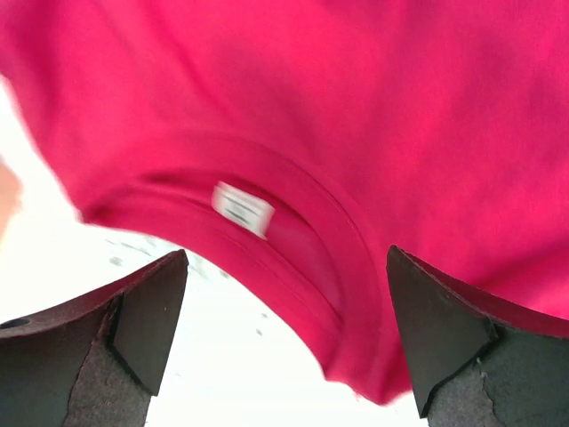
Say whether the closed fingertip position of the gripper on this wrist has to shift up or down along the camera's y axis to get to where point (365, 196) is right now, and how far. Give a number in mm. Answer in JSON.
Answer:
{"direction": "up", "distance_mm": 28}

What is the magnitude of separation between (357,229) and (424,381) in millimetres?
80

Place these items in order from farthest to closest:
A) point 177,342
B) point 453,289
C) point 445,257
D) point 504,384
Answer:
point 177,342 > point 445,257 > point 453,289 > point 504,384

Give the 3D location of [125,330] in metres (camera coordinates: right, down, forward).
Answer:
(-0.044, 0.031, 0.093)

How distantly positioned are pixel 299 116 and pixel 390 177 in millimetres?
53

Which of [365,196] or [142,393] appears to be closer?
[142,393]

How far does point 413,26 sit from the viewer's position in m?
0.147

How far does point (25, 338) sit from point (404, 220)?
0.484ft

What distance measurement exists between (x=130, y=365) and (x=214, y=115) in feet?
0.429

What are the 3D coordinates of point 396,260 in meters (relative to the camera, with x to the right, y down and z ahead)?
(0.042, 0.018, 0.137)

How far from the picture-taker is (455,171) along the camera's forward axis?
154 millimetres

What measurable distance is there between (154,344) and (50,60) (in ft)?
0.641

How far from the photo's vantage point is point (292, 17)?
0.162 meters

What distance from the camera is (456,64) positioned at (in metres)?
0.145

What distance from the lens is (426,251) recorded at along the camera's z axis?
0.166 metres

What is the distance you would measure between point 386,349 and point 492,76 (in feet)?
0.450

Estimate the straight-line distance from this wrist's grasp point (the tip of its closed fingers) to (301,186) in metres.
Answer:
0.045

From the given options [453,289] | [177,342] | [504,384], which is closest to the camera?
[504,384]

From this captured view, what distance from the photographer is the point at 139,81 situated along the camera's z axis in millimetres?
195

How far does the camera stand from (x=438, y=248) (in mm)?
164

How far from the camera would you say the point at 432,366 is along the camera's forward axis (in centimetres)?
10.2

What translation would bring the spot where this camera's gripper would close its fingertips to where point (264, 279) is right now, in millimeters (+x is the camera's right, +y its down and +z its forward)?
(-13, 18, 48)

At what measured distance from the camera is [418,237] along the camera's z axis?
0.544 ft

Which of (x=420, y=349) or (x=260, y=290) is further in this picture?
(x=260, y=290)

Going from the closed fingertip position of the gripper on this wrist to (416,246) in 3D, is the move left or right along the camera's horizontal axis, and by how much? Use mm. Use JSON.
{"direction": "right", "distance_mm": 63}

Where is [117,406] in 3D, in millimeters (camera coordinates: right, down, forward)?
(-45, 50, 89)
